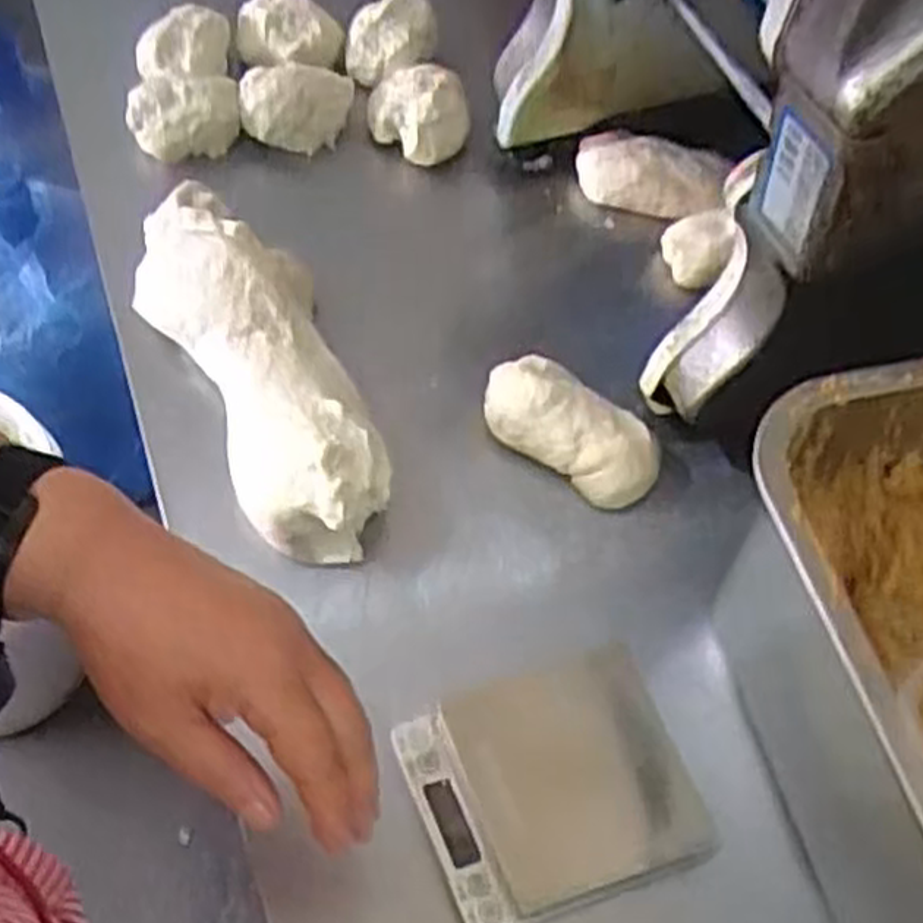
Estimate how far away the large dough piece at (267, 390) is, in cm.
62.5
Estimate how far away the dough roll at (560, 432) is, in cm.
61.0
